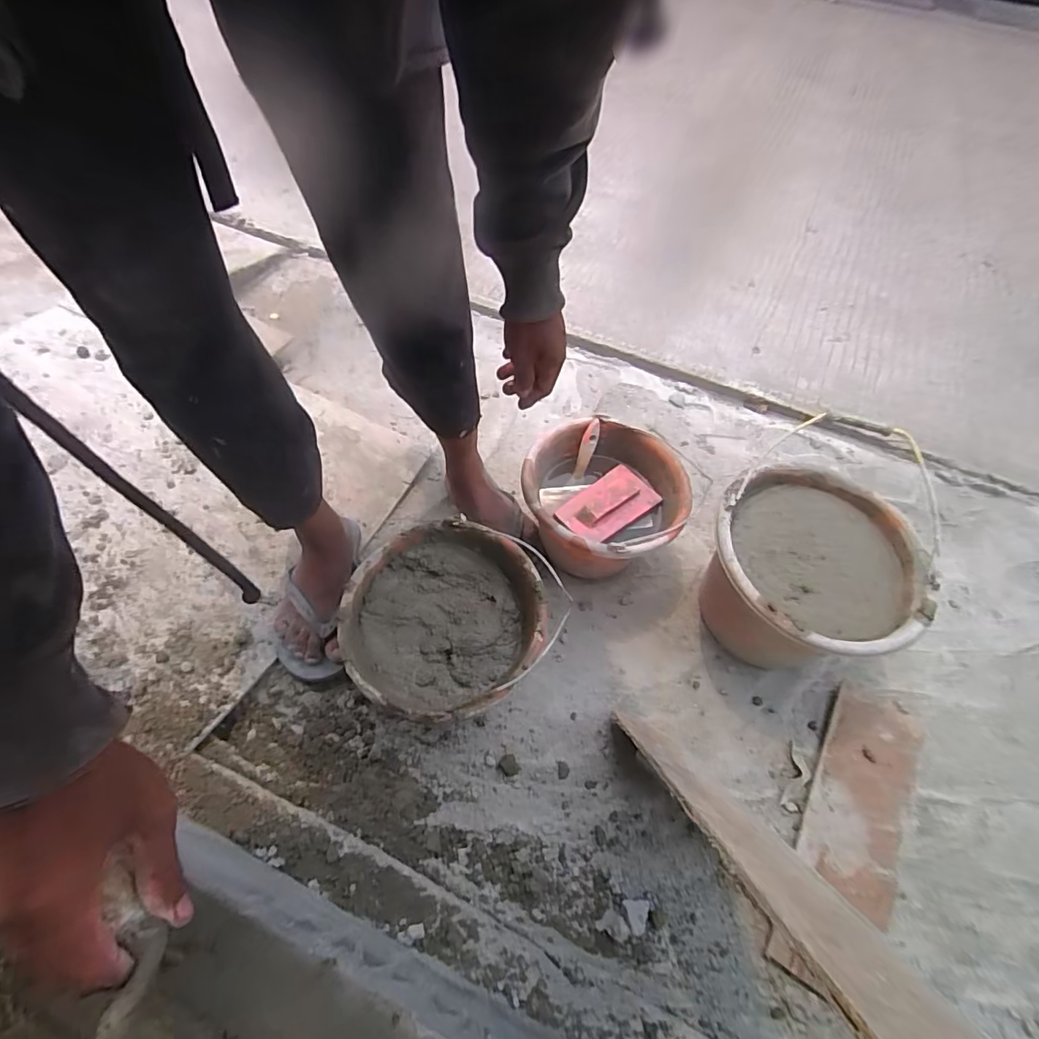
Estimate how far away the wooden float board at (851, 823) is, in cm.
65.2
